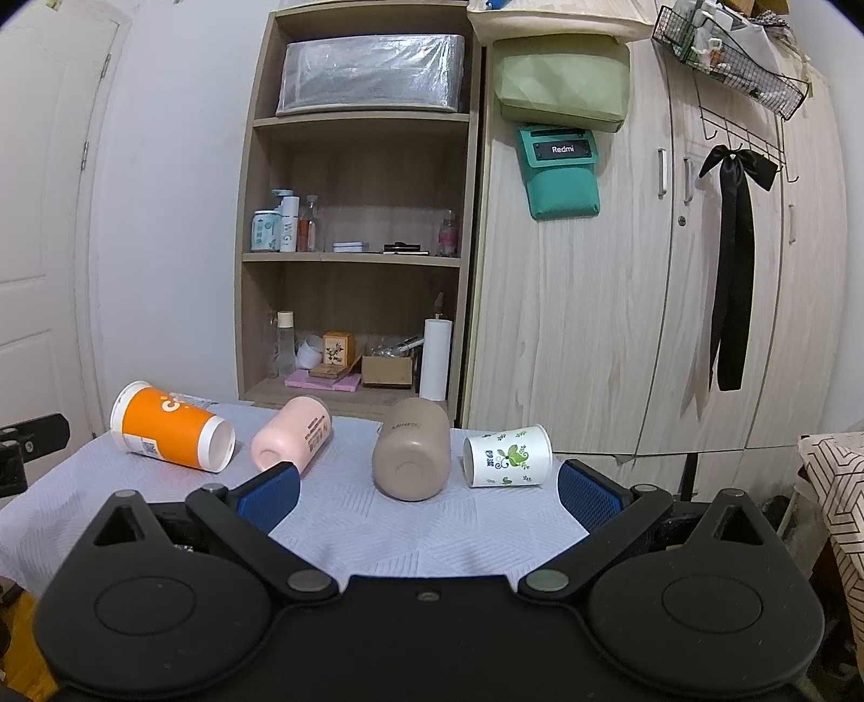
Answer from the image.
To widen the gap between the orange paper cup and the pink tumbler at pixel [292, 437], which way in the picture should the orange paper cup be slid, left or right?
A) left
B) right
Answer:
A)
Suppose the pink tumbler at pixel [292, 437] is centered in the frame; which way should the camera turn to center the orange paper cup instead, left or right?
A) right
B) left
Answer:
B)
